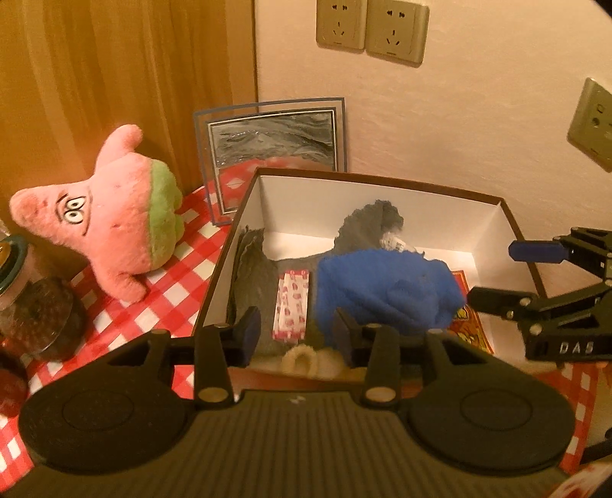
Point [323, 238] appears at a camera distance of 16.5 in.
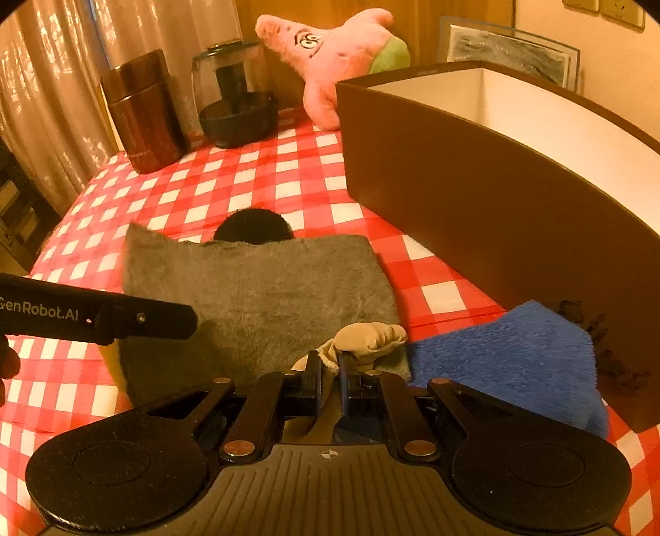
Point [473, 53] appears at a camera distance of 12.3 in.
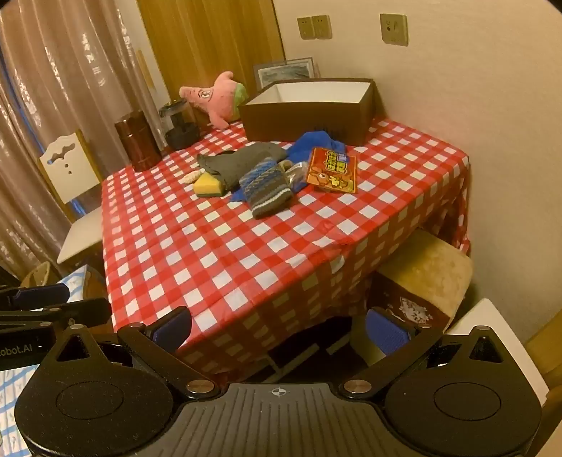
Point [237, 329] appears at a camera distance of 14.7 in.
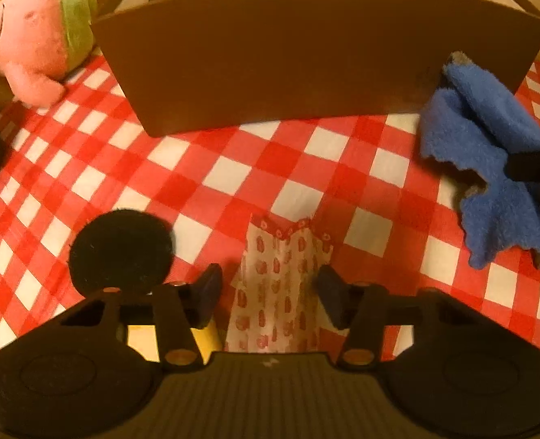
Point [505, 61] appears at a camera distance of 6.4 in.
